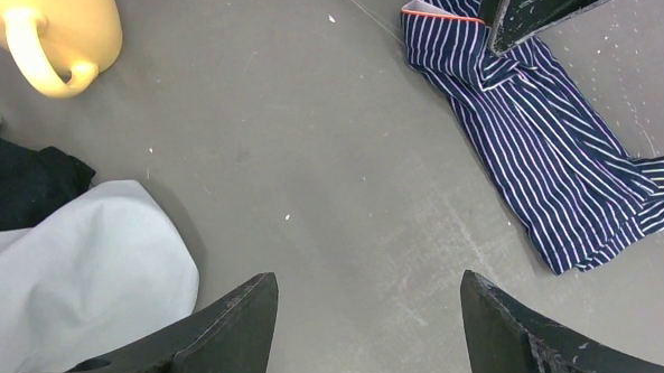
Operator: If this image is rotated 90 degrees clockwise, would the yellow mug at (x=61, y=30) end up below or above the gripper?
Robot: above
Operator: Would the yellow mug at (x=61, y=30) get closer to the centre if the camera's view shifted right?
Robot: no
